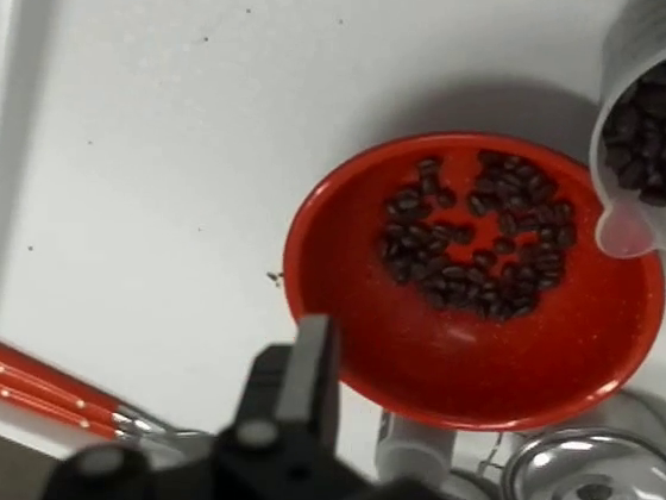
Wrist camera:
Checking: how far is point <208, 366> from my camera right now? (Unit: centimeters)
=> It's 51.5 cm away.
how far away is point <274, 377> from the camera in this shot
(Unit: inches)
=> Maybe 5.4 in.
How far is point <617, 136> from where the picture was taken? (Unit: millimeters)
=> Its depth is about 298 mm.
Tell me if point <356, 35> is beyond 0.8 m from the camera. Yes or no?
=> no
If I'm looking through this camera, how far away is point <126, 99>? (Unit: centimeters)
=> It's about 42.3 cm away.
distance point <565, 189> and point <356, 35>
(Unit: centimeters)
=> Looks like 11.5 cm.
